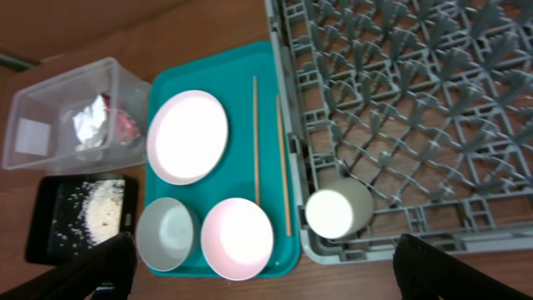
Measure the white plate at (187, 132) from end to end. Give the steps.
Actual span ≈ 18.5 cm
Edges: (165, 181), (209, 94)
Apparent span = √((209 - 165)² + (181 - 94)²) = 97 px
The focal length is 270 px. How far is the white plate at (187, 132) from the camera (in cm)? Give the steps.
Depth = focal length × actual span / apparent span = 270 × 18.5 / 97 = 51.5 cm
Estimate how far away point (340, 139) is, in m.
0.41
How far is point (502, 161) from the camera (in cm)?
32.9
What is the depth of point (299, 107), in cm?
42.7
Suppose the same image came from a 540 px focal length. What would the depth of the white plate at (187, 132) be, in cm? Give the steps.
Depth = focal length × actual span / apparent span = 540 × 18.5 / 97 = 103.0 cm
